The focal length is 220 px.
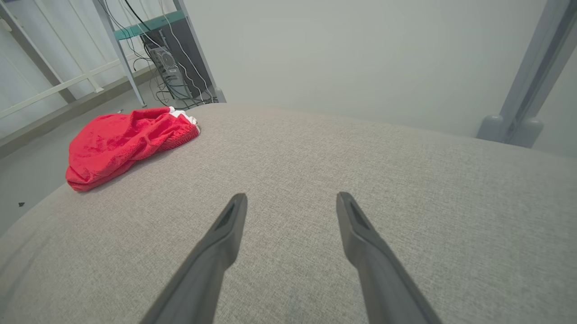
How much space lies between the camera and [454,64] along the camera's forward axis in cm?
47.5

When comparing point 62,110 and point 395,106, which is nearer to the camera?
point 395,106

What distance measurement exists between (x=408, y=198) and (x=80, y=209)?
0.41 m

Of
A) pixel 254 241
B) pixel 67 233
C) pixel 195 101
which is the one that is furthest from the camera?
pixel 195 101

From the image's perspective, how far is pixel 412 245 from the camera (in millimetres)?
171

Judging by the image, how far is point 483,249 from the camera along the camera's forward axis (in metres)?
0.16

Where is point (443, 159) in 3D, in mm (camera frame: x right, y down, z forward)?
(170, -22, 240)

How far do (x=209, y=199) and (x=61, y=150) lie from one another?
1894 mm

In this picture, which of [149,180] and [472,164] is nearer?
[472,164]

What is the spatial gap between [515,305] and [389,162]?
0.16 metres

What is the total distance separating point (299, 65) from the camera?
26.96 inches

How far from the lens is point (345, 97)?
2.193ft

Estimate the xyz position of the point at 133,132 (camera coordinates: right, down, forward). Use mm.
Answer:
(-249, -77, 351)

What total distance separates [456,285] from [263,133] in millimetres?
294

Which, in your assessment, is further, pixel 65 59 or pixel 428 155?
pixel 65 59

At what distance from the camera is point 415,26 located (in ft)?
1.54

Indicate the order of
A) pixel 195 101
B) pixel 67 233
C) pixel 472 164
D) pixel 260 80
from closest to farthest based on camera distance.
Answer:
pixel 472 164
pixel 67 233
pixel 260 80
pixel 195 101

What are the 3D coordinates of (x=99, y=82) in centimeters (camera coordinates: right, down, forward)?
(-177.0, -92.0, 201.3)

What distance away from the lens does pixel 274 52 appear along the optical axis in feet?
2.30

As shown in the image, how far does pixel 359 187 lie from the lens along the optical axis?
225 millimetres

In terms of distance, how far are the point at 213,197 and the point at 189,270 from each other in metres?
0.20

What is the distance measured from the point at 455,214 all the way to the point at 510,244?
0.132 feet

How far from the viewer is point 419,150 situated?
0.26 meters
